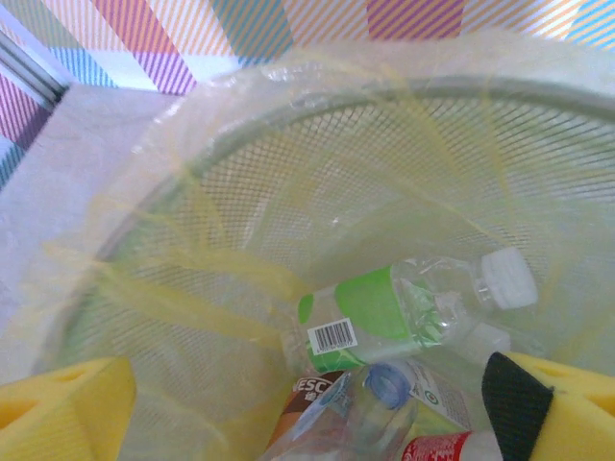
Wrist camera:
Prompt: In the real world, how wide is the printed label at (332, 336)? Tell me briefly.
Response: Approximately 17 mm.

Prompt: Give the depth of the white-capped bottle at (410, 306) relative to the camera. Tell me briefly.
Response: Roughly 230 mm from the viewpoint.

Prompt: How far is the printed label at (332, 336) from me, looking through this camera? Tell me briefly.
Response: Approximately 244 mm.

